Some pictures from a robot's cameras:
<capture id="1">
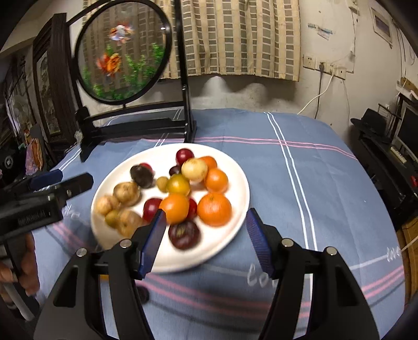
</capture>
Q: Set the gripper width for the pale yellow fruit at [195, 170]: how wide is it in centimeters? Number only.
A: 3.7
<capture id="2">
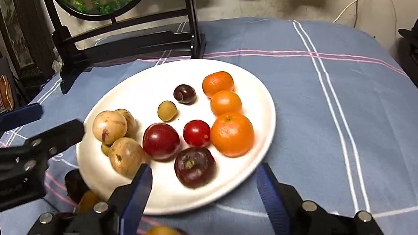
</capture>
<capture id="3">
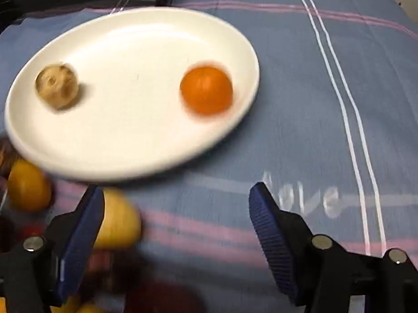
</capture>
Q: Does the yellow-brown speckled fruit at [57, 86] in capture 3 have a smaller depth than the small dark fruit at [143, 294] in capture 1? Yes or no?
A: no
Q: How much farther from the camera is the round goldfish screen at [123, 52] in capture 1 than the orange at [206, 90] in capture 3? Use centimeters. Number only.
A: 4.3
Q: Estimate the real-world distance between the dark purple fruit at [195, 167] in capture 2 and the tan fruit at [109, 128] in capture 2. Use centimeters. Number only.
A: 10.1
